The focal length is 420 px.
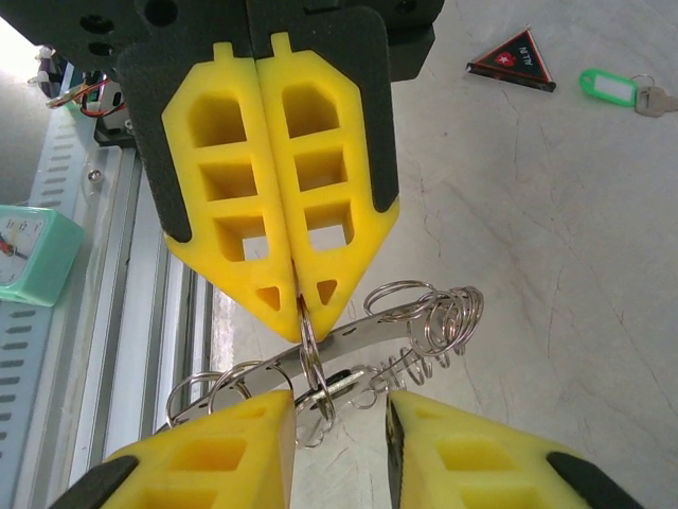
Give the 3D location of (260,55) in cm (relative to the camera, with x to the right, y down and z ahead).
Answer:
(-1.5, -3.9, 8.2)

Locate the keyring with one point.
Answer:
(429, 318)

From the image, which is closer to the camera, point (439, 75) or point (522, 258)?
point (522, 258)

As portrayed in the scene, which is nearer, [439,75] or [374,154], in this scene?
[374,154]

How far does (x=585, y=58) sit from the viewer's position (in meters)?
0.335

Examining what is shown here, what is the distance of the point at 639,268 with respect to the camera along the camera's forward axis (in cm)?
26.2

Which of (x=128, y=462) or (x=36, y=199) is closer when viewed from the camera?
(x=128, y=462)

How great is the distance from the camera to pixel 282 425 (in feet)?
0.263

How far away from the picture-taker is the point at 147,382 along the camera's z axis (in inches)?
10.16

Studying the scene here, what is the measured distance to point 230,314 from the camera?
0.888ft

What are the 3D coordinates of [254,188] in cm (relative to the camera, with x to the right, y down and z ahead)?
(-1.8, -1.5, 9.3)

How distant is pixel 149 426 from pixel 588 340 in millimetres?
267

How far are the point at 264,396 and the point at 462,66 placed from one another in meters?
0.338

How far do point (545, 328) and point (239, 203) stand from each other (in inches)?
8.98

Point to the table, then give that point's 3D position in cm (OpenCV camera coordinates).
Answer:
[530,233], at (13.1, -1.5, 27.7)

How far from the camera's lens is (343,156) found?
88 mm

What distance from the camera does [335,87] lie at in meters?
0.083

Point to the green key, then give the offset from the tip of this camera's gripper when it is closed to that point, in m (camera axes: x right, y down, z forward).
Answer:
[609, 83], offset (0.207, -0.166, 0.219)

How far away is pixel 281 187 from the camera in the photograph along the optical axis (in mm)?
88

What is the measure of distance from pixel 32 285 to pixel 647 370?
0.376 metres
